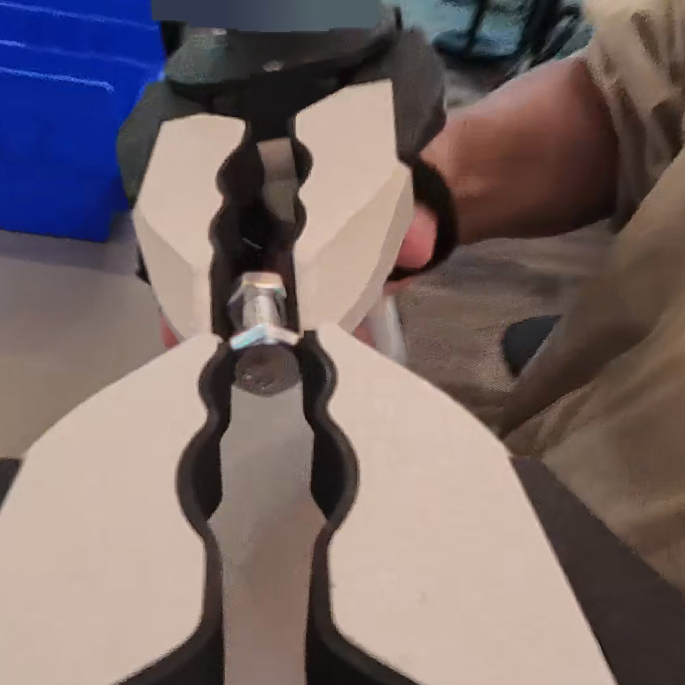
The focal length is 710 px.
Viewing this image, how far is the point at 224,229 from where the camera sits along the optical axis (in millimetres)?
173

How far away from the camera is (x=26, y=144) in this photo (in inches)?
15.26

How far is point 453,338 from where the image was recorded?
69.82 inches

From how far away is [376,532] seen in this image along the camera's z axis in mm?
82

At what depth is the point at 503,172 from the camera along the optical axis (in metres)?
0.414

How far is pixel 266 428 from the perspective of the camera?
1.114ft
